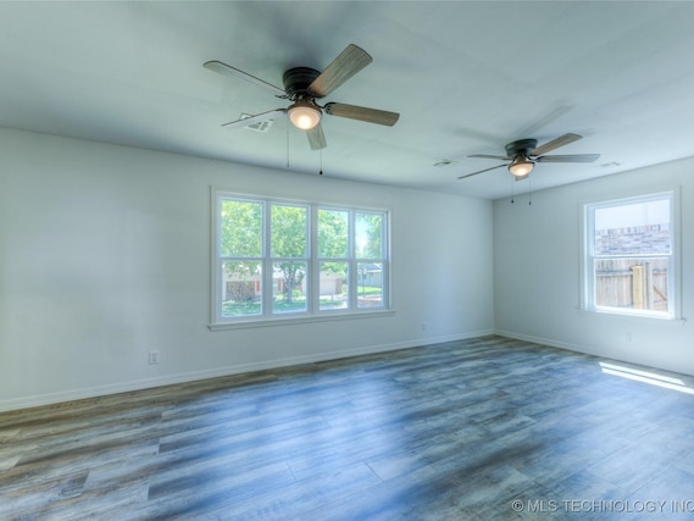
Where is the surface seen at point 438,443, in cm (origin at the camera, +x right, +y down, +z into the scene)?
(70, 140, 245)

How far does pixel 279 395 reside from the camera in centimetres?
335

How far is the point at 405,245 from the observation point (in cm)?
545

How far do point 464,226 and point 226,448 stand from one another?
208 inches

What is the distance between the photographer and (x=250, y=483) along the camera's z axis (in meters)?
2.01

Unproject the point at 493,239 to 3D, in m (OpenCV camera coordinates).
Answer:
(2.94, -0.42, 6.46)

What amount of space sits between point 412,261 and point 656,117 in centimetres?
335

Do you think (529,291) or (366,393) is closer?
(366,393)

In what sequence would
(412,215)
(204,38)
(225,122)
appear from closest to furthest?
(204,38) → (225,122) → (412,215)

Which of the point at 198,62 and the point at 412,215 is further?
the point at 412,215

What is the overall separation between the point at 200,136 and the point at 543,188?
17.5 ft

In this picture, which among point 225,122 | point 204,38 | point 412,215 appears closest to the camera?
point 204,38

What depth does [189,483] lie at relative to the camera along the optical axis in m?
2.01

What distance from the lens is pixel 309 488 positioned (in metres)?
1.97

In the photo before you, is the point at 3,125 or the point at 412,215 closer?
the point at 3,125

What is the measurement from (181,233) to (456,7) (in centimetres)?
346

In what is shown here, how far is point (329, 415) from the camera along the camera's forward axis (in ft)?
9.56

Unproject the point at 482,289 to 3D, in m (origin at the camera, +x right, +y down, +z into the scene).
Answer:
(2.67, 0.57, 6.33)

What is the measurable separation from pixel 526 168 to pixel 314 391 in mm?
3349

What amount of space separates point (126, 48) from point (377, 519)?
3.13 m

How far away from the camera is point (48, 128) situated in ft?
10.1

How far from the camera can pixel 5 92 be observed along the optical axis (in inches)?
96.0

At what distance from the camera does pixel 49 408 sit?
3092 millimetres
